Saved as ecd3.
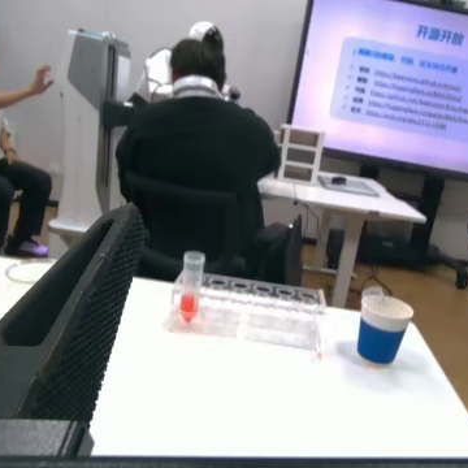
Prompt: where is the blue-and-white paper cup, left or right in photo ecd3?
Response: Right

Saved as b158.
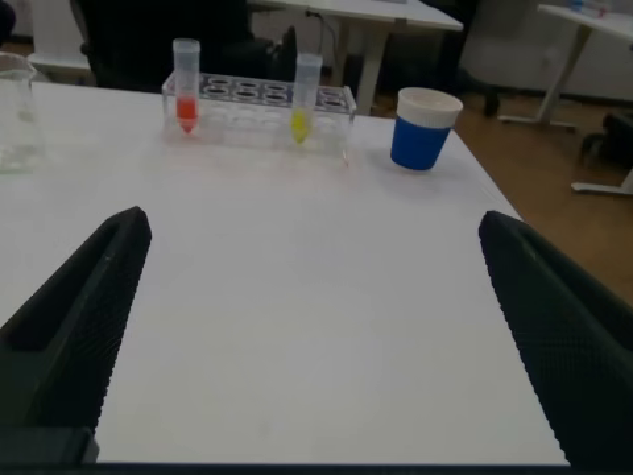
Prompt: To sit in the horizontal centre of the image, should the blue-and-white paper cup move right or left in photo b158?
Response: Left

